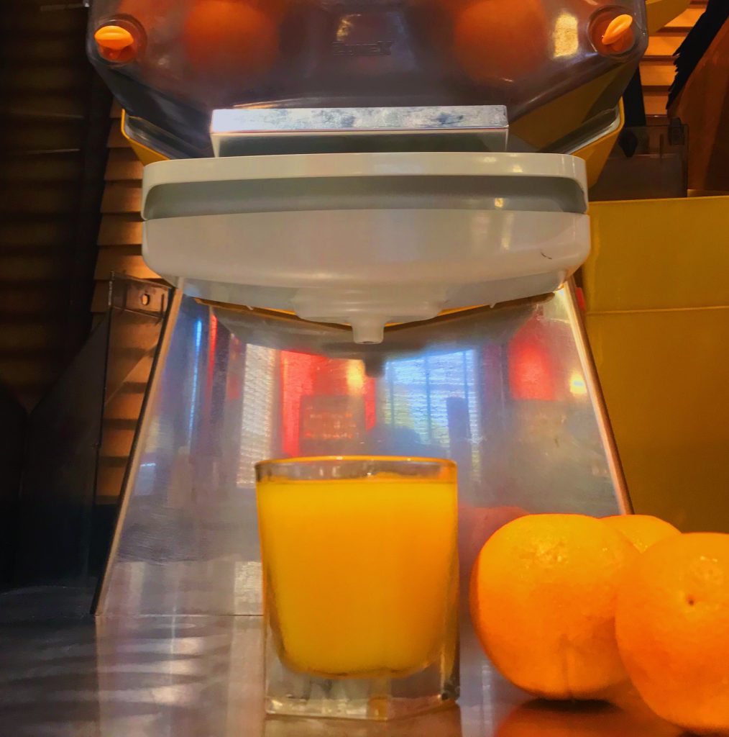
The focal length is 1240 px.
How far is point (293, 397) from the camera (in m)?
0.665
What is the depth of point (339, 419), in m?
0.660
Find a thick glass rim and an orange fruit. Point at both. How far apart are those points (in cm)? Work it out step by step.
Thick glass rim: at (358, 460), depth ≈ 49.1 cm
Orange fruit: at (552, 603), depth ≈ 47.7 cm
Offset in the image plane ≈ 9.2 cm
Depth offset = 49.1 − 47.7 = 1.4 cm
Total distance = √(offset in the image plane² + depth offset²) = √(9.2² + 1.4²) = 9.3 cm
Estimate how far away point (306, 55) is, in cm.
60.9
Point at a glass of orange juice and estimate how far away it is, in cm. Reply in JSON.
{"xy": [359, 584], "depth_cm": 49.0}
